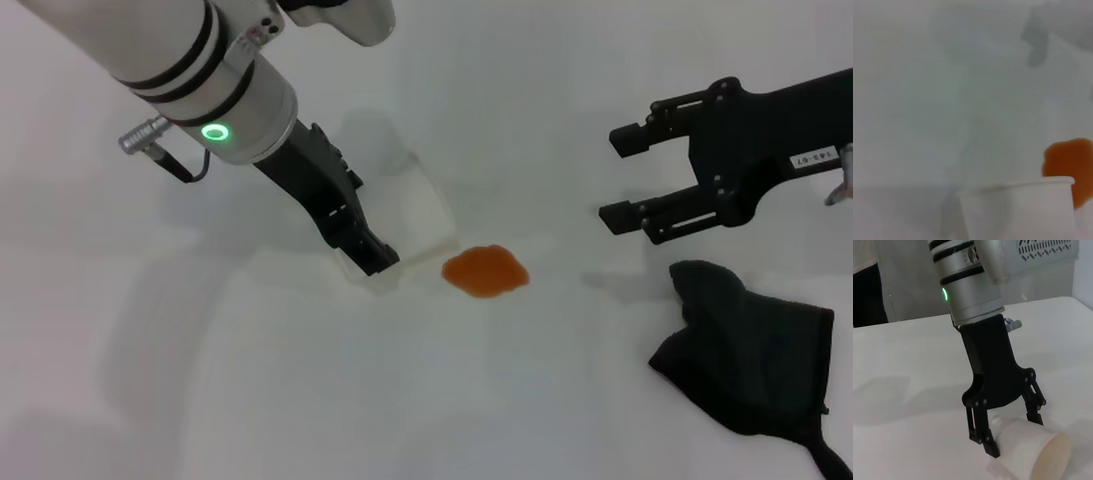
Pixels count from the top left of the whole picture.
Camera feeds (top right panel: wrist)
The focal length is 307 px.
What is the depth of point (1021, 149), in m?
0.248
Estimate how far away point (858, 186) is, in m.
0.235
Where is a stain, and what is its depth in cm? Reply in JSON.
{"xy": [1074, 167], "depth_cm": 24.2}
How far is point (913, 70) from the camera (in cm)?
27.6
